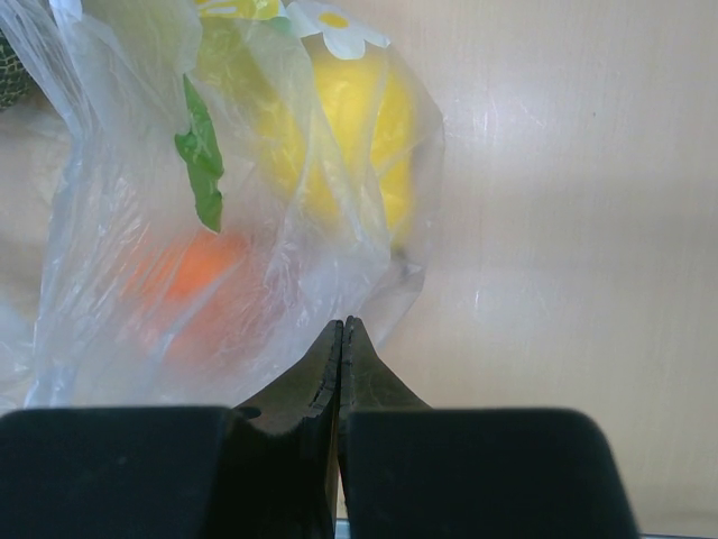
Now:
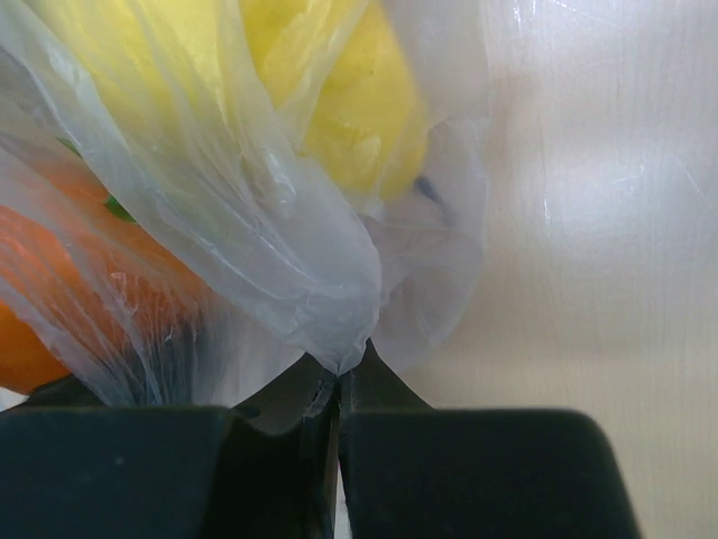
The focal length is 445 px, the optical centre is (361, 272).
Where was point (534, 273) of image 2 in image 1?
[460, 332]
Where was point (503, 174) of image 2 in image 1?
[455, 278]
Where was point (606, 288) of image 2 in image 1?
[493, 345]
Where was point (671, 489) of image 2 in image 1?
hidden
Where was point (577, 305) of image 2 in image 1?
[478, 352]
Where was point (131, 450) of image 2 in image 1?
on the gripper
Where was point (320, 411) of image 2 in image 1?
on the gripper
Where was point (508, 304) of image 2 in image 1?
[444, 347]
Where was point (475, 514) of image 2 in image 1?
on the gripper
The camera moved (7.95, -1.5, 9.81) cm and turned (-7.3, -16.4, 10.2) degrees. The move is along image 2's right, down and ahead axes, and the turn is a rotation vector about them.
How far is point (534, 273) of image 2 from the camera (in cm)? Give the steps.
Same point in image 1: (460, 332)
Lens distortion: small
With the camera's turn undone = (460, 332) rotated by (7.3, 16.4, -10.2) degrees = (611, 246)
Parallax in x = 611 - 534 = 77 px
Pixels from centre = 611 - 361 = 250 px
Depth = (focal length * move right - pixels from centre * move ahead) / parallax = (445 * 7.95 - 250 * 9.81) / 77 = (3537.75 - 2452.5) / 77 = 1085.25 / 77 = 14.1 cm
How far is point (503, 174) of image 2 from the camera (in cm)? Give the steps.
Same point in image 1: (455, 278)
Lens distortion: small
With the camera's turn undone = (455, 278) rotated by (7.3, 16.4, -10.2) degrees = (596, 187)
Parallax in x = 596 - 503 = 93 px
Pixels from centre = 596 - 361 = 235 px
Depth = (focal length * move right - pixels from centre * move ahead) / parallax = (445 * 7.95 - 235 * 9.81) / 93 = (3537.75 - 2305.35) / 93 = 1232.4 / 93 = 13.3 cm
